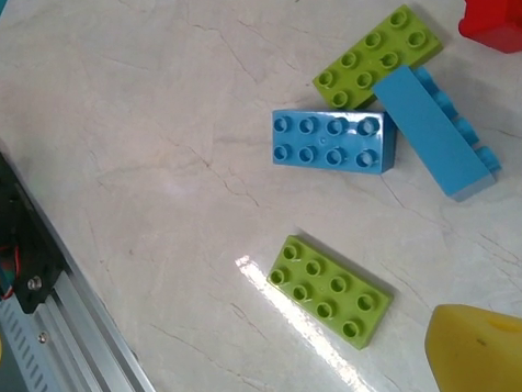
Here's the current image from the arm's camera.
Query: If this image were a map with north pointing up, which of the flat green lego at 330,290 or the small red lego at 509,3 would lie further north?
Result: The small red lego
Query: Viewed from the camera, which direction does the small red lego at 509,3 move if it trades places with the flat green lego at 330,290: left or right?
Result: Left
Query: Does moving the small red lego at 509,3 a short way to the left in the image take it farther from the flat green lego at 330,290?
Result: No
